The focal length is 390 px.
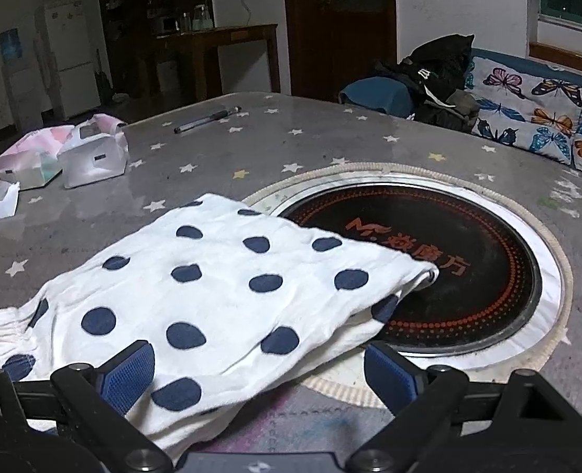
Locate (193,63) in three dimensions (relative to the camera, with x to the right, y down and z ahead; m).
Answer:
(-0.570, -1.051, 2.148)

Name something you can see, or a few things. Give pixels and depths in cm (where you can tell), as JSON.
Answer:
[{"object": "white tissue box", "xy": [94, 162], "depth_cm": 44.2}, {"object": "round black induction hob", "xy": [442, 267]}, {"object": "black bag", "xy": [437, 67], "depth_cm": 167.7}, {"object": "pen", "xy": [207, 120], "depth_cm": 63.7}]

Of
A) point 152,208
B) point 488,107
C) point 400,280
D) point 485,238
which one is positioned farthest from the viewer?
point 488,107

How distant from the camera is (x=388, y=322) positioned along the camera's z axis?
241 millimetres

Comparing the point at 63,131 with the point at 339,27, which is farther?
the point at 339,27

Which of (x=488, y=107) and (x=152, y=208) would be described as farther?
(x=488, y=107)

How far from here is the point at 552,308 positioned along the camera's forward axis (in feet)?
0.789

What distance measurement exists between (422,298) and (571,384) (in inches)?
4.82

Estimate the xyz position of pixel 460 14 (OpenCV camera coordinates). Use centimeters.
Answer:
(91.7, -116.7, 168.2)

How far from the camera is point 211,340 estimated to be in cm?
19.0

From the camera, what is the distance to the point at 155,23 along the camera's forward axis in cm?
339.6

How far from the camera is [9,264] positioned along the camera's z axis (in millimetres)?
309

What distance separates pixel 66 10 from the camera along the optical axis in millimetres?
3198

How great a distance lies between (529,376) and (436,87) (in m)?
1.664

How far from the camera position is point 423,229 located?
334mm

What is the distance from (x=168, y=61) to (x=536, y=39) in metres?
3.338

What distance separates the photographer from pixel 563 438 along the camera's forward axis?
5.0 cm

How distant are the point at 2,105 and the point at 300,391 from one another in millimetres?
4778
